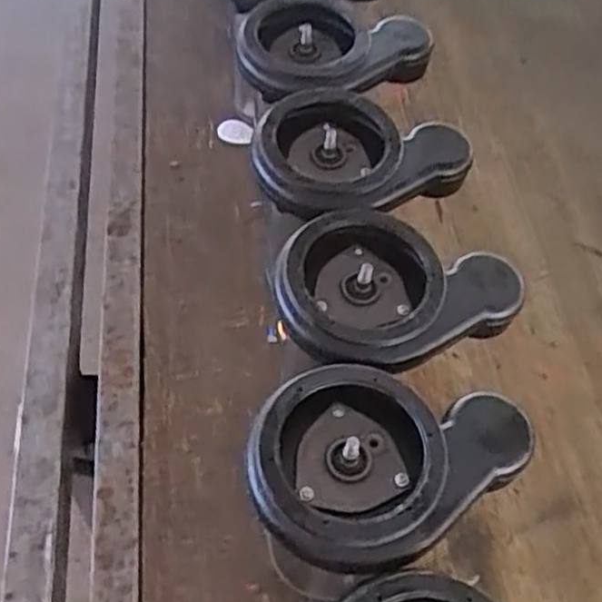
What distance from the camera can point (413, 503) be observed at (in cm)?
40.9

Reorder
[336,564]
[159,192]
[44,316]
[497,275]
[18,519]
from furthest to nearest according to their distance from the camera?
[159,192]
[44,316]
[18,519]
[497,275]
[336,564]

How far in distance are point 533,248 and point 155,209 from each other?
0.40 meters

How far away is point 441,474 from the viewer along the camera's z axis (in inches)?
16.56

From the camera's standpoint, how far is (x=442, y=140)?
1.923 ft

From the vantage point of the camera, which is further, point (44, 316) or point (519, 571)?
point (44, 316)

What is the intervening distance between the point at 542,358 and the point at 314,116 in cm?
31.5

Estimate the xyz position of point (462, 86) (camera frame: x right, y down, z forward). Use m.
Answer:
(0.200, -0.265, 0.898)

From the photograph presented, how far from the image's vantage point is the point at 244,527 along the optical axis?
22.34 inches

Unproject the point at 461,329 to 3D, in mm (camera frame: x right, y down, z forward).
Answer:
(108, 19, 492)

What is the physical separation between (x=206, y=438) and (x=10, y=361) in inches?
37.71

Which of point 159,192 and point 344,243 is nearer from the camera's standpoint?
point 344,243

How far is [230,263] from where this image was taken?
2.347 ft

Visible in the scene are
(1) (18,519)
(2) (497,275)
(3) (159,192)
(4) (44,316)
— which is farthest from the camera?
(3) (159,192)

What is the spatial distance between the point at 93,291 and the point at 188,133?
23.2 centimetres

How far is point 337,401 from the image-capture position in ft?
1.50

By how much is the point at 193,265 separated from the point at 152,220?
0.231 feet

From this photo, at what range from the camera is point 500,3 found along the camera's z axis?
40.07 inches

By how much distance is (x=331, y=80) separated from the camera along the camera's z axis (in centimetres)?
62.1

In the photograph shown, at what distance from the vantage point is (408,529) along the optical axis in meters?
0.40

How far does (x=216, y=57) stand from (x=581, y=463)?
1.875ft

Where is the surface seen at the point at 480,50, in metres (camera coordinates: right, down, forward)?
(0.233, -0.325, 0.943)

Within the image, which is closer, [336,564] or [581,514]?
[336,564]
